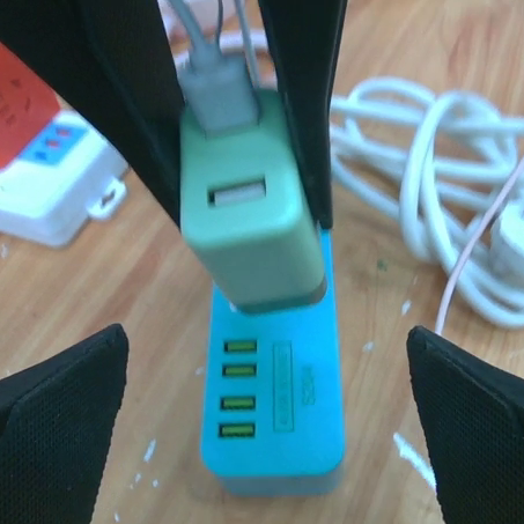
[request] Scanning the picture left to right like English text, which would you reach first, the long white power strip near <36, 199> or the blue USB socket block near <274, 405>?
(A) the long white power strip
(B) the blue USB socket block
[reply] A
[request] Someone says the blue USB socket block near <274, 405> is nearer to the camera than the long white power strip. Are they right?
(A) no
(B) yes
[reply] B
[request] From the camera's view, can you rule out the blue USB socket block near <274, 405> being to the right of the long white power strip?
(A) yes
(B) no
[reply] B
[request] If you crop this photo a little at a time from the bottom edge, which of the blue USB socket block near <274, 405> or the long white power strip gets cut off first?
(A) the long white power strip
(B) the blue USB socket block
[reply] B
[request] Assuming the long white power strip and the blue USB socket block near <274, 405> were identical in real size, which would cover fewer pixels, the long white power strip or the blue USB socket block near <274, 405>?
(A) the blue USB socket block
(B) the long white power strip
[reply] B
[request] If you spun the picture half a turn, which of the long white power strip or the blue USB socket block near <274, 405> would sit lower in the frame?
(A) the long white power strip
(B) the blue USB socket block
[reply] A
